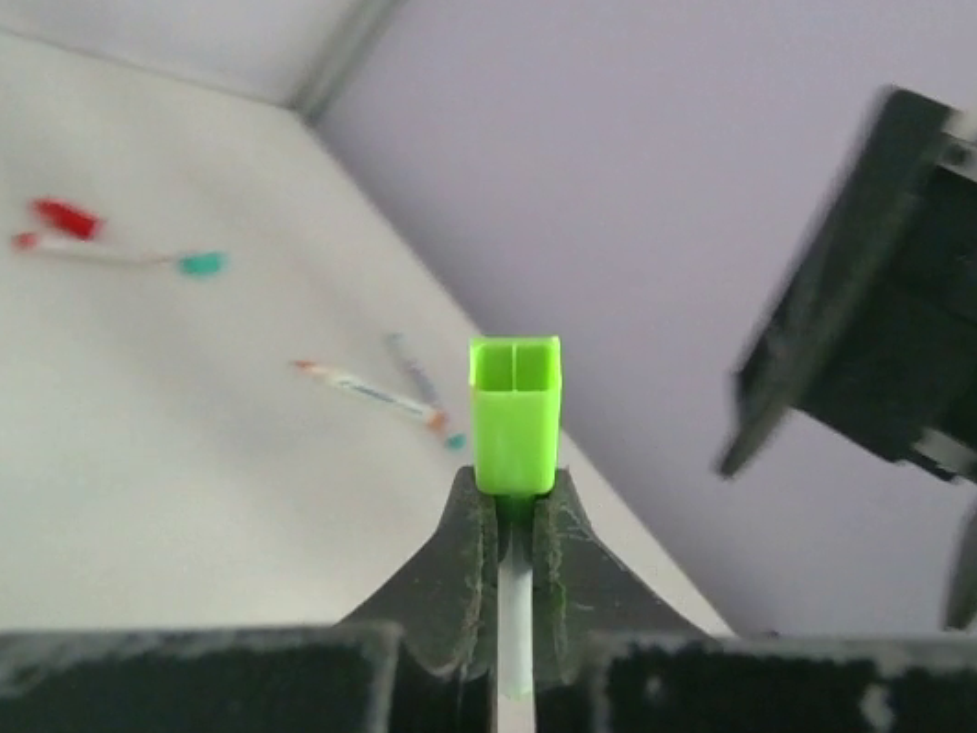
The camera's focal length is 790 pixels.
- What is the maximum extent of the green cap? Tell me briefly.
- Probably 1.0 inches.
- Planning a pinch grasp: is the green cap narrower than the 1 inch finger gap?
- Yes.
